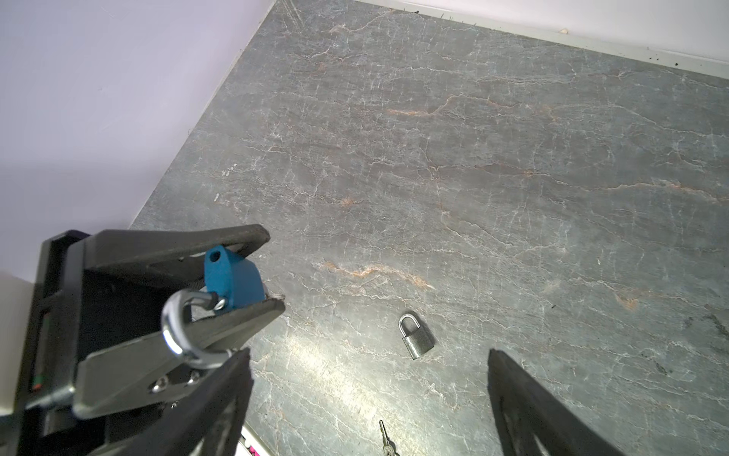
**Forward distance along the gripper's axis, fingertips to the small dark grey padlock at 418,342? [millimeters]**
Around 167 millimeters

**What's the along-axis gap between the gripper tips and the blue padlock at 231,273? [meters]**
Around 0.050 meters

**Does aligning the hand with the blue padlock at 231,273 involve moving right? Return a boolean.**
False

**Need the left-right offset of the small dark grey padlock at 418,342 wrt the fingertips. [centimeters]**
Right by 6.9 centimeters

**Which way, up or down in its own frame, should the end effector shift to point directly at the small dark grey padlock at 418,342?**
Down

